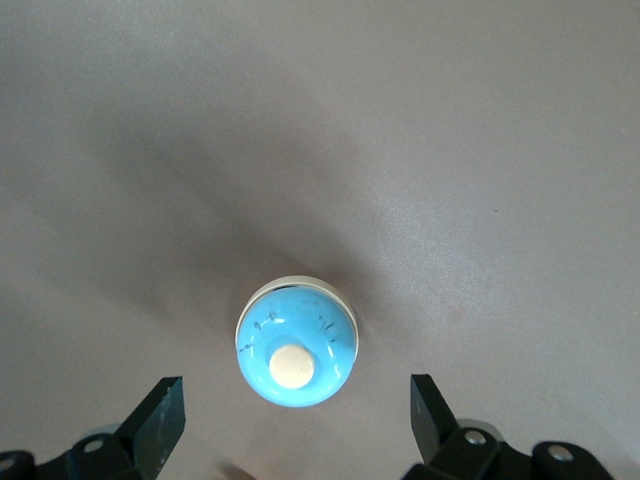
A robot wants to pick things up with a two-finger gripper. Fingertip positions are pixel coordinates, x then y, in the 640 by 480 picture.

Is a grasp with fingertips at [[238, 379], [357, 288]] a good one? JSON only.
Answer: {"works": true}

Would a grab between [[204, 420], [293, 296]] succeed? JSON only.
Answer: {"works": false, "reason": "finger_hits_object"}

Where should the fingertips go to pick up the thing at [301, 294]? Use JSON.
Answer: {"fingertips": [[217, 322], [374, 342]]}

